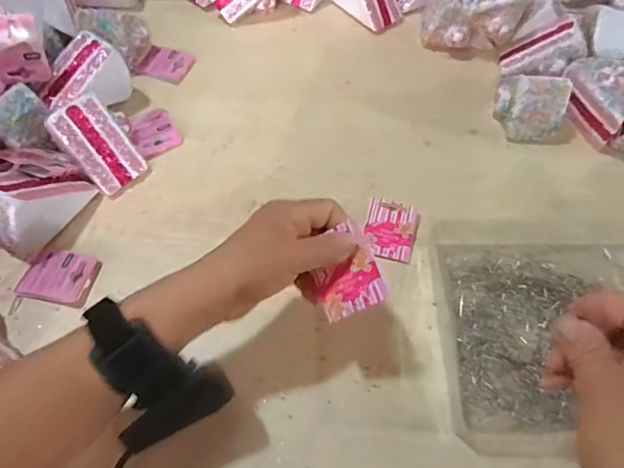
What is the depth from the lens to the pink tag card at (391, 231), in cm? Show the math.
Edge pixels: (396, 202), (382, 259)
Physical size across the line of sight ≈ 5.4 cm
Apparent size = √((396 - 382)² + (259 - 202)²) = 59 px
Focal length ≈ 500 px
Depth = focal length × physical size / apparent size = 500 × 5.4 / 59 = 45.8 cm
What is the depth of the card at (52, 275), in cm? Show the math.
Edge pixels: (25, 271), (93, 285)
Physical size across the line of sight ≈ 5.8 cm
Apparent size = √((93 - 25)² + (285 - 271)²) = 69 px
Depth = focal length × physical size / apparent size = 500 × 5.8 / 69 = 42.0 cm
